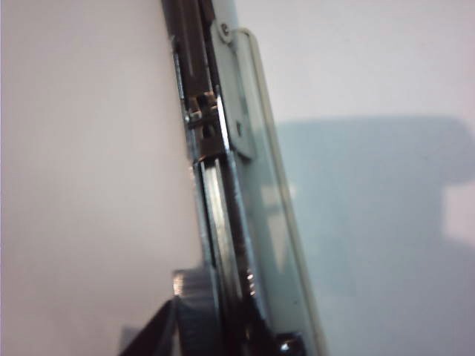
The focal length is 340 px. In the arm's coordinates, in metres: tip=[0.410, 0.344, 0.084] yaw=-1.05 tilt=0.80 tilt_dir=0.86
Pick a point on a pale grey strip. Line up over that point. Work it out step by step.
Pale grey strip: at (214, 218)
Going straight down, the gripper lands at: (210, 308)
Error right in the picture ≈ -0.003 m
Error up in the picture ≈ 0.026 m
Picture right, in the arm's axes = (cos(yaw), sin(yaw)) = (cos(-1.05), sin(-1.05)) = (0.498, -0.867)
Picture up, in the arm's axes = (-sin(yaw), cos(yaw)) = (0.867, 0.498)
Move = error right × picture right + error up × picture up = -0.003 × (0.498, -0.867) + 0.026 × (0.867, 0.498) = (0.021, 0.016) m
New position = tip + move = (0.410, 0.344) + (0.021, 0.016) = (0.431, 0.360) m
Length of the move = √(0.021² + 0.016²) = 0.026 m
Already lined up (within 0.02 m)? 0.026 ≥ 0.02, so no
